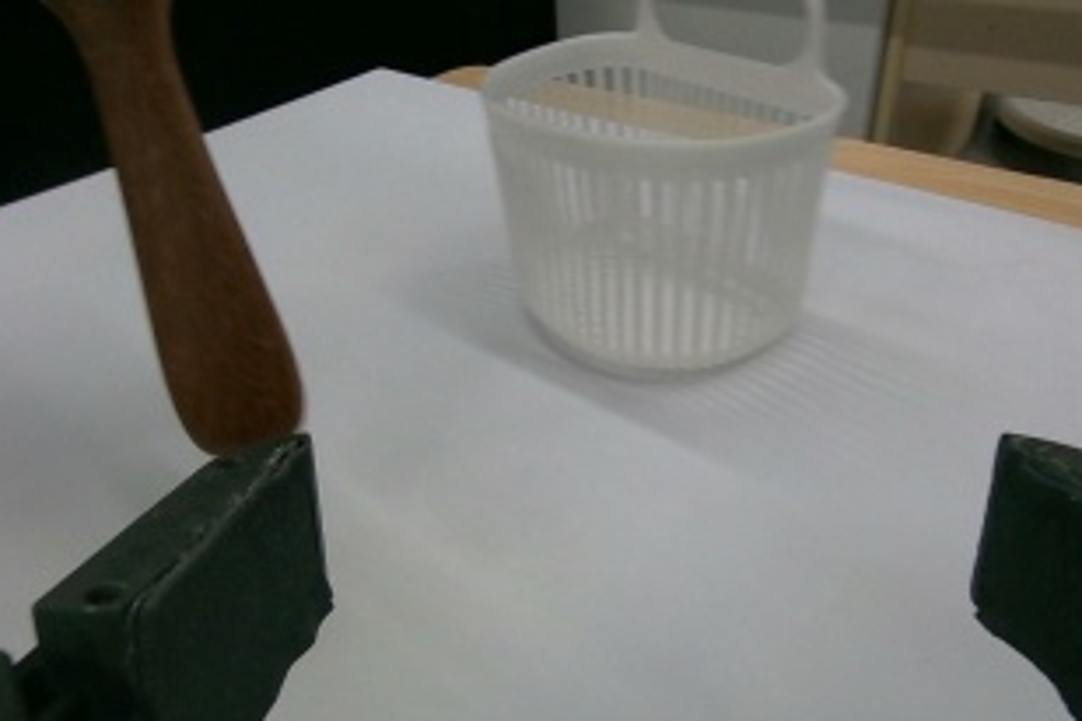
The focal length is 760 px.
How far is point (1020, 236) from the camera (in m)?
0.367
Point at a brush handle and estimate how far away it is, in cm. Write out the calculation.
Location: (229, 362)
Edges: (130, 229), (227, 197)
Apparent size = sqrt((227 - 130)^2 + (229 - 197)^2) = 102 px
Actual size: about 2.2 cm
Distance = focal length * actual size / apparent size = 760 * 2.2 / 102 = 16.4 cm
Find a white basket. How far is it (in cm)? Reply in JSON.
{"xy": [709, 183], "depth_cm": 24.1}
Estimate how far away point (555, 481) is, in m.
0.263
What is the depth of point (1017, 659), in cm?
20.1
